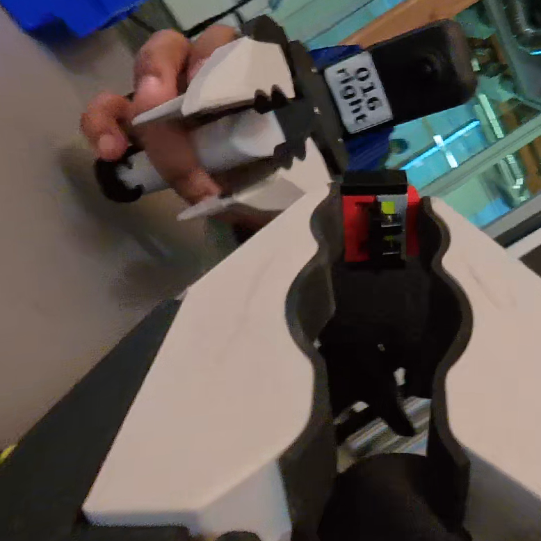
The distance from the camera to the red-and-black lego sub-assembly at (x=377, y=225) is 5.3 inches.
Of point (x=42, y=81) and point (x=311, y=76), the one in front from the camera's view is point (x=311, y=76).
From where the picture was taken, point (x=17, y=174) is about 11.0 inches away.
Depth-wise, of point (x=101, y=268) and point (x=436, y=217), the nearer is point (x=436, y=217).
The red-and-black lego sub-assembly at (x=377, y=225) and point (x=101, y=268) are 7.6 inches apart.
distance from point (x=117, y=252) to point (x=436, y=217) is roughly 9.1 inches
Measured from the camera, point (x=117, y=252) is 12.5 inches away.
